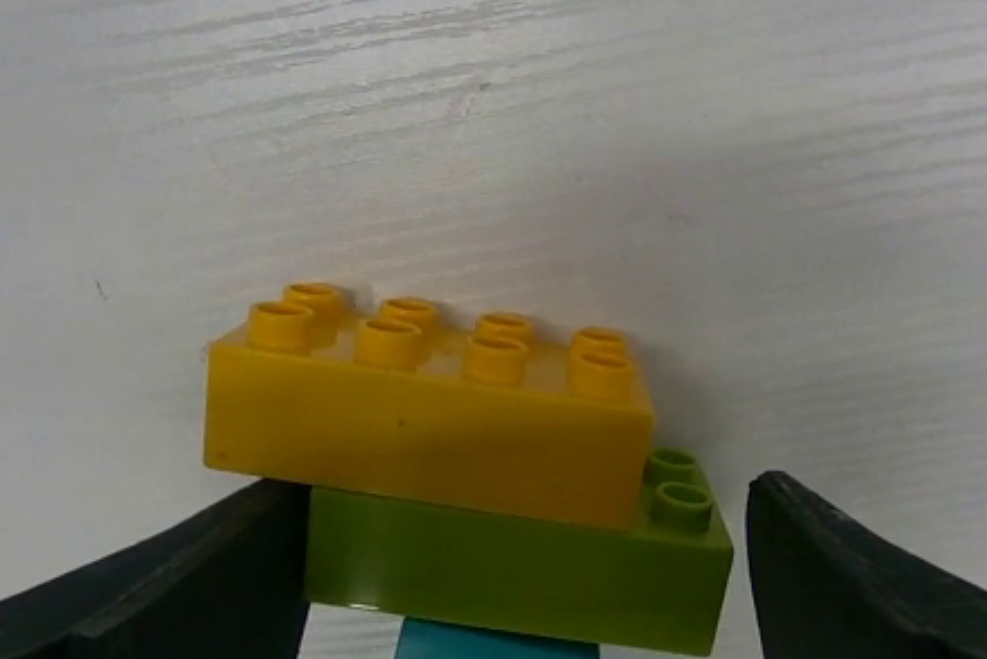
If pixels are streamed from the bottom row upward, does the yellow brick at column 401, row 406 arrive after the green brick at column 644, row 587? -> yes
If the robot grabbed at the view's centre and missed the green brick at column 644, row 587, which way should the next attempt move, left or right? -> right
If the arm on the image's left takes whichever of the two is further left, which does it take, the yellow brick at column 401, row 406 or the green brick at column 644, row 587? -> the yellow brick
